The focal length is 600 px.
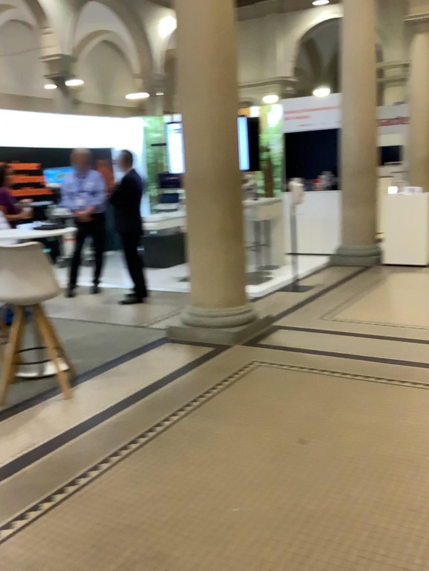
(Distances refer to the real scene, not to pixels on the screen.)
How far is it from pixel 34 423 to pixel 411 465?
2198mm

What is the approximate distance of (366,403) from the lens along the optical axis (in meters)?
3.72

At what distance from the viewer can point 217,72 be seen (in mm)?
4947

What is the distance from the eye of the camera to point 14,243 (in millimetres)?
4138

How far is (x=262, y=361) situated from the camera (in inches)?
180

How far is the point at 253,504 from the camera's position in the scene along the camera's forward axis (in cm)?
269

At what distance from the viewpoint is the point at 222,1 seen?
15.9 feet

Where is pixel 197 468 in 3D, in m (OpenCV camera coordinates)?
(-0.09, 0.92, 3.03)

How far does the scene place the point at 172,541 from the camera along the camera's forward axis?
245 cm

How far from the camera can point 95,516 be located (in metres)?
2.66

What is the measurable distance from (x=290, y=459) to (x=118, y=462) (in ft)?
2.90

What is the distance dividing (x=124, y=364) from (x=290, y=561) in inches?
104

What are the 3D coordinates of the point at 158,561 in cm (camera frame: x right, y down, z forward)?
(-22, 107, 233)

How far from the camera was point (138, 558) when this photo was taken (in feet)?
7.72

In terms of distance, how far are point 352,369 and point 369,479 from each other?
4.99 ft

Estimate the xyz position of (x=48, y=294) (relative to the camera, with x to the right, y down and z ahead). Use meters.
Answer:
(-1.11, 0.06, 4.03)
